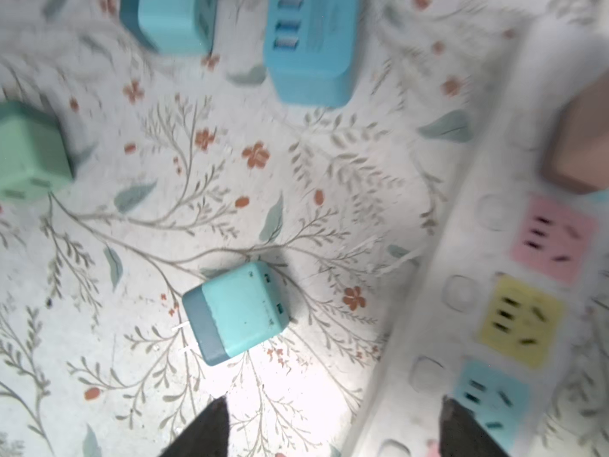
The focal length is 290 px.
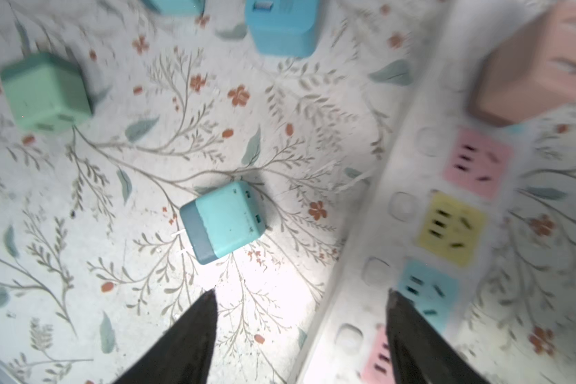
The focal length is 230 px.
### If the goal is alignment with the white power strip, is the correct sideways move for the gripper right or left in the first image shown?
Right

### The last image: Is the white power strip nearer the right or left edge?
Right

